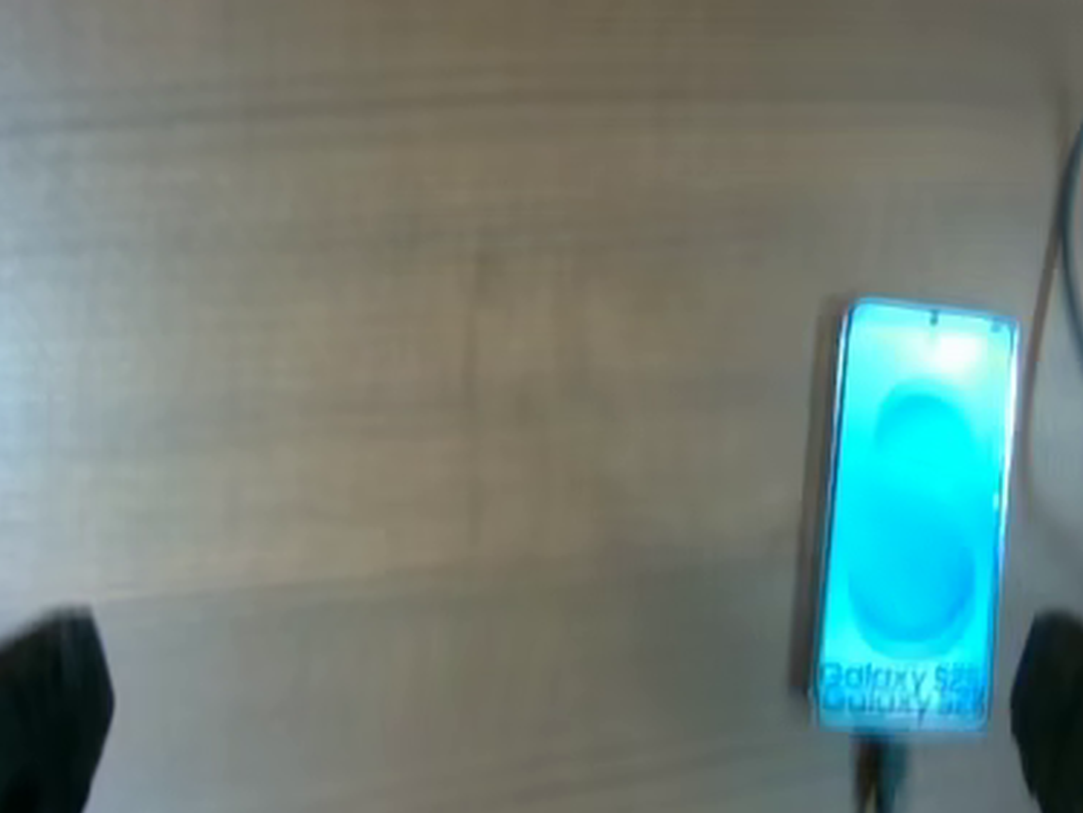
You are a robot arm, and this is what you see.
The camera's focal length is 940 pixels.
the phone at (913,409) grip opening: 7.2 centimeters
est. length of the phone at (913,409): 15.1 centimeters
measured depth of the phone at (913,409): 33.1 centimeters
